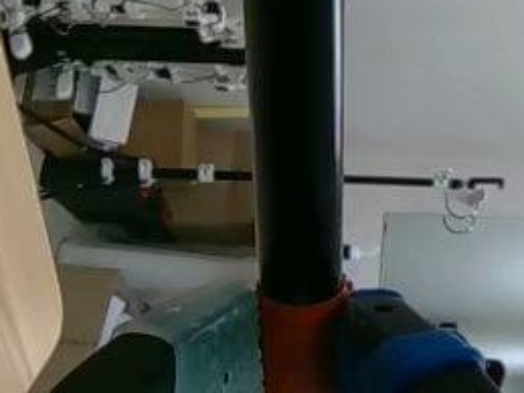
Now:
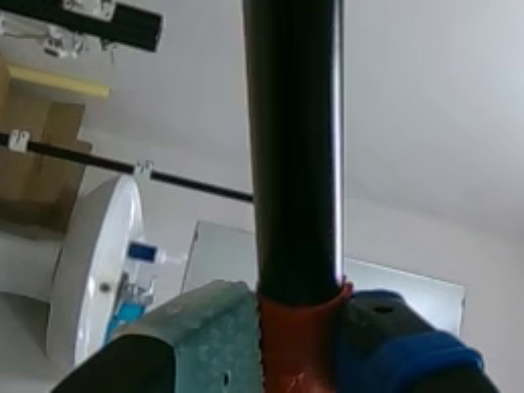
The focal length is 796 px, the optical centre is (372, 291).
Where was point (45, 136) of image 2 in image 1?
[235, 163]
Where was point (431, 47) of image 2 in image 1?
out of view
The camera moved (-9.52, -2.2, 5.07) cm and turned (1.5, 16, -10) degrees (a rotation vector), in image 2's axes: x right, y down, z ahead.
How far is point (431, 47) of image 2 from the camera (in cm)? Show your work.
Same point in image 1: out of view, so can't triangulate
Depth ≈ 185.1 cm
